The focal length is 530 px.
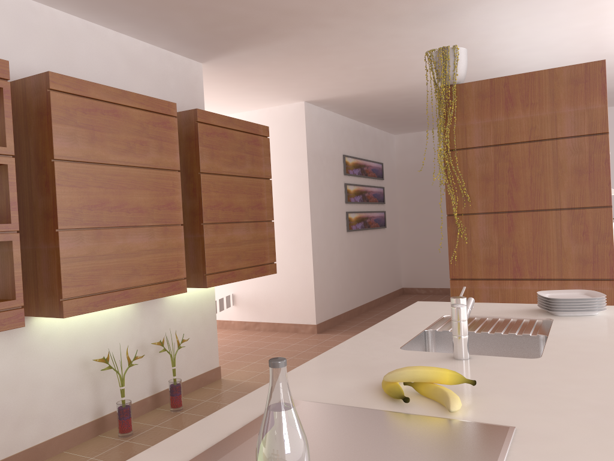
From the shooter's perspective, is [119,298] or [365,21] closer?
[119,298]

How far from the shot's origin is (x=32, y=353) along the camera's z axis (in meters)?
2.83

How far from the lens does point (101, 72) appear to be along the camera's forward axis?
3311mm

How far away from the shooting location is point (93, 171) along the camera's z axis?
278 cm

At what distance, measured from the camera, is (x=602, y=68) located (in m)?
2.90

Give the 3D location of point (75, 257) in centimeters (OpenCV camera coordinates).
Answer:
(-116, 14, 266)

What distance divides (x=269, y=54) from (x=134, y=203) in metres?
1.73

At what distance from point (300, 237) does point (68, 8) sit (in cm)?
331

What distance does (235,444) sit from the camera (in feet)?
3.20

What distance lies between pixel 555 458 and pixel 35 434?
9.16 feet

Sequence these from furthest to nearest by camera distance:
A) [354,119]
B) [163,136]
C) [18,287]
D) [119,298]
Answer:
[354,119] → [163,136] → [119,298] → [18,287]

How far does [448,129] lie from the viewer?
3.27 metres

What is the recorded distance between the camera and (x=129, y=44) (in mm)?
3525

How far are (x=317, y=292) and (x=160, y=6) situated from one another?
3475 millimetres

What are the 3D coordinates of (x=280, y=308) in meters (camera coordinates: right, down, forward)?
(-0.29, 0.87, 5.93)

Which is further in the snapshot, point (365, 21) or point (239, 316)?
point (239, 316)

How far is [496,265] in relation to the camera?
3192 mm

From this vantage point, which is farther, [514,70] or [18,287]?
[514,70]

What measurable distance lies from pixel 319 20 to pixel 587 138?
1768mm

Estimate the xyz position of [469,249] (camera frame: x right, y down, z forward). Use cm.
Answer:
(100, 12, 326)

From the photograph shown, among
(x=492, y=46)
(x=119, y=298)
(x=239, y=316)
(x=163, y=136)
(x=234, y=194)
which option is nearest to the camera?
(x=119, y=298)

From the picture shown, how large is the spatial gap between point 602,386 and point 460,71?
8.04ft

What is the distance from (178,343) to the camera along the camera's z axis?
3.58m
